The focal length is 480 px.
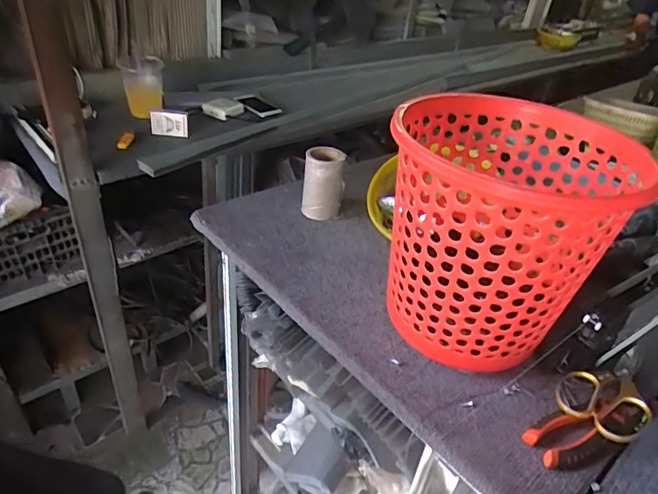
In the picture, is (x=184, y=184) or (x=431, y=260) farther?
(x=184, y=184)

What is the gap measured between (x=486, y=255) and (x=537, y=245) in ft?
0.14

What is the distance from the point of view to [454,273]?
1.474ft

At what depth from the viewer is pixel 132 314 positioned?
1.56 meters

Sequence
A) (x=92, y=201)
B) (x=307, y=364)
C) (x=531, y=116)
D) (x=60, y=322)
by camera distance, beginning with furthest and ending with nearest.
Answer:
1. (x=60, y=322)
2. (x=92, y=201)
3. (x=307, y=364)
4. (x=531, y=116)

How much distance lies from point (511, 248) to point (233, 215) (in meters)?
0.45

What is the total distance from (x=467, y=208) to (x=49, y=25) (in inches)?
25.15

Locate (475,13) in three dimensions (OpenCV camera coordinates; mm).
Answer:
(765, -1219, 2494)

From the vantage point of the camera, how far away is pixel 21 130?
1.00 meters

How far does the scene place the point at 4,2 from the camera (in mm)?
909

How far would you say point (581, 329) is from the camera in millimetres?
520

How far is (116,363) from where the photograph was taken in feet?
4.36

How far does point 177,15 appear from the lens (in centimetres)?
90.3

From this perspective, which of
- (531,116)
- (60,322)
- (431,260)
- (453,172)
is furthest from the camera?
(60,322)

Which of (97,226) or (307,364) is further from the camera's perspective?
(97,226)

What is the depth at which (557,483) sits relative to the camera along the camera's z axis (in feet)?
1.43

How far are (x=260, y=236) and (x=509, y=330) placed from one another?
379 mm

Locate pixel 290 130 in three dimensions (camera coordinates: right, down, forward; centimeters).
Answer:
(-10.8, -32.7, 133.5)

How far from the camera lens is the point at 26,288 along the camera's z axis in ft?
3.83

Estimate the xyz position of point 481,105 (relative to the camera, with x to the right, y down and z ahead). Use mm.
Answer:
(179, -167, 560)

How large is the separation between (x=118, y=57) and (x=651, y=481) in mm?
1156

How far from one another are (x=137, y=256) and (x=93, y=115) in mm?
426
